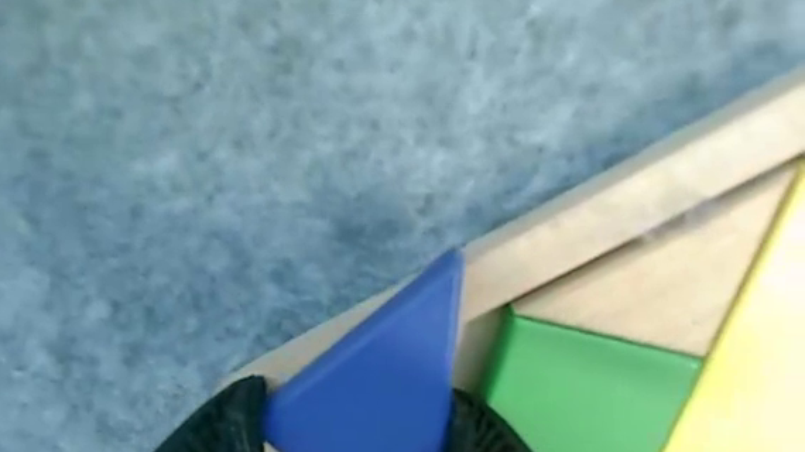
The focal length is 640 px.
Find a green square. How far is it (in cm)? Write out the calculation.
Pixel: (593, 401)
Edge pixels: (487, 393), (667, 435)
Apparent size = sqrt((667 - 487)^2 + (435 - 393)^2) = 185 px
Real size: about 3.4 cm
Depth = focal length * real size / apparent size = 640 * 3.4 / 185 = 11.8 cm
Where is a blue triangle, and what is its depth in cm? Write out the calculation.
Pixel: (358, 420)
Edge pixels: (269, 400), (447, 418)
Apparent size = sqrt((447 - 269)^2 + (418 - 400)^2) = 179 px
Real size: about 3.1 cm
Depth = focal length * real size / apparent size = 640 * 3.1 / 179 = 11.1 cm
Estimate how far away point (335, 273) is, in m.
0.12
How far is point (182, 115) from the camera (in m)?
0.11
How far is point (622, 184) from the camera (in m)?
0.10
